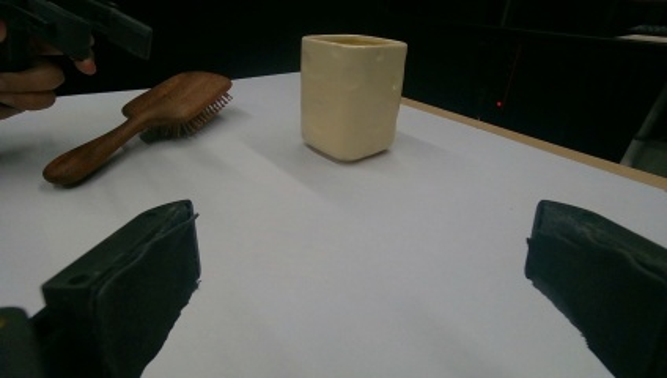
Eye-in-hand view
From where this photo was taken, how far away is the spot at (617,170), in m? 0.372 metres
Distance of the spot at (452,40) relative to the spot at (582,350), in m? 1.535 metres
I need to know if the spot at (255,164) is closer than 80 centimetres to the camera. Yes
